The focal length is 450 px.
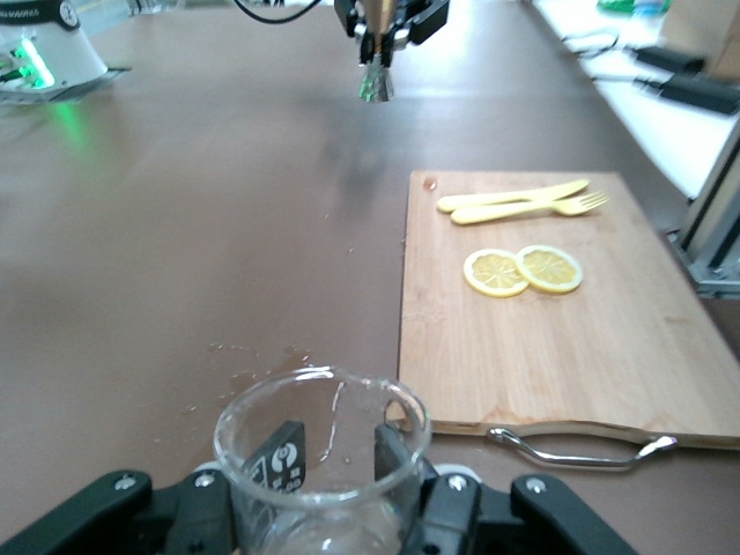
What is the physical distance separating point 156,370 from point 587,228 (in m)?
0.412

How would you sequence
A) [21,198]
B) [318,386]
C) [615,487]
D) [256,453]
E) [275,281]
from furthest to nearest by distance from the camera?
[21,198], [275,281], [615,487], [318,386], [256,453]

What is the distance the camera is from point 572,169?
558 millimetres

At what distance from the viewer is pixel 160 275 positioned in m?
0.443

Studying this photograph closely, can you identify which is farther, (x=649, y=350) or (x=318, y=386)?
(x=649, y=350)

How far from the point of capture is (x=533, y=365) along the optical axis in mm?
321

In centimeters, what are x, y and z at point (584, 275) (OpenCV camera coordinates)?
(18.4, -0.3, 38.8)

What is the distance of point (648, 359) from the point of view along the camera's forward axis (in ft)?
1.053

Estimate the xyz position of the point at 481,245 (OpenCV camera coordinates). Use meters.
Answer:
(0.103, -0.032, 0.425)

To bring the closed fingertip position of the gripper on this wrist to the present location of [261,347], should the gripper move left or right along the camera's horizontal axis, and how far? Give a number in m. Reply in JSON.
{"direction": "left", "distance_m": 0.081}

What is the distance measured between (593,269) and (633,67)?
0.645 m

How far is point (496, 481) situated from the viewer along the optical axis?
278 millimetres

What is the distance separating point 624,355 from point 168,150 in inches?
24.99

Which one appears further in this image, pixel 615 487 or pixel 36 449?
pixel 36 449

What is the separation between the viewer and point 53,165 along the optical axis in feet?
2.085

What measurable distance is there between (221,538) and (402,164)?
543 mm

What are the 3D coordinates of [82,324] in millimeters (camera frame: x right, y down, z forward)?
(-261, 40, 398)

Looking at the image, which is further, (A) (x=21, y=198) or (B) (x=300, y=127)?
(B) (x=300, y=127)

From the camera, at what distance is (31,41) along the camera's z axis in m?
0.801

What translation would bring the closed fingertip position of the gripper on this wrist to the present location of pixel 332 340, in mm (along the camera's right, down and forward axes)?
(-23, -9, 207)

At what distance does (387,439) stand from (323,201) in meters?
0.420

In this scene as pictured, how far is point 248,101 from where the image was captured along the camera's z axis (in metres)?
0.786

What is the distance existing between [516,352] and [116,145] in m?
0.662

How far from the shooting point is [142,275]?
1.456 feet

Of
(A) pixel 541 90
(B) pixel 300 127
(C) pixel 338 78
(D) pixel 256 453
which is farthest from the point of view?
(C) pixel 338 78

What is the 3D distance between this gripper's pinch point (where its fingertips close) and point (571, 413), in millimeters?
192

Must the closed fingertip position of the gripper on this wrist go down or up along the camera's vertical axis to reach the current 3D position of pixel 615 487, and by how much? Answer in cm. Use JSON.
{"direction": "down", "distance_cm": 6.8}
